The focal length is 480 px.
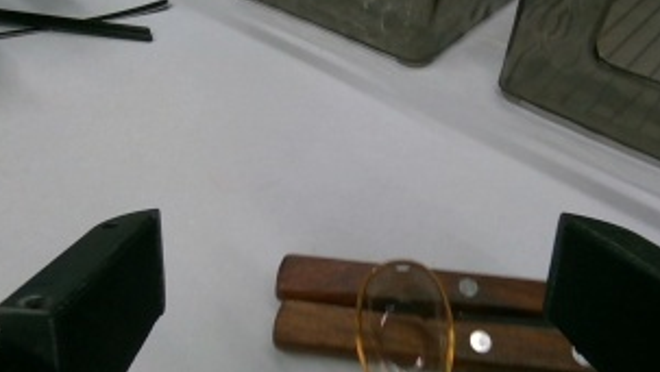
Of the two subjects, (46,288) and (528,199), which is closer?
(46,288)

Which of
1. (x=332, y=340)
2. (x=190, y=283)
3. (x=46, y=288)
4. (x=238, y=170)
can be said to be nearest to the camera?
(x=46, y=288)

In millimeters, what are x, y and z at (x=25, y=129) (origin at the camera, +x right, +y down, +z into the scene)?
(-159, -29, 238)

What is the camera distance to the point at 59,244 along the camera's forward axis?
18.6 centimetres

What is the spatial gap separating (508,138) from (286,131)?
0.097 meters

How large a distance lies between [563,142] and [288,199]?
0.383 ft

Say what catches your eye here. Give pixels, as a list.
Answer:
- clear amber spoon (404, 318)

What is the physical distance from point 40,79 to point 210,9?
11.1 centimetres

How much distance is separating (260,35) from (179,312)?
0.578ft

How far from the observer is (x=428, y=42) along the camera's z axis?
236 mm

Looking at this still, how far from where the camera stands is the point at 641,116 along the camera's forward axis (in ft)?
0.604

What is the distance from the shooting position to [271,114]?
229 mm

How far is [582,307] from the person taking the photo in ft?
0.279

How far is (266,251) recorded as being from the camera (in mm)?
176

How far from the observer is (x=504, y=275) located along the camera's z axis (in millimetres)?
162

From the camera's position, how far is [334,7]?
0.845ft

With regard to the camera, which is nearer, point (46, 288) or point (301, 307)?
point (46, 288)

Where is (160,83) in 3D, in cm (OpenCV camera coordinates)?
(-9.2, -5.6, 25.4)
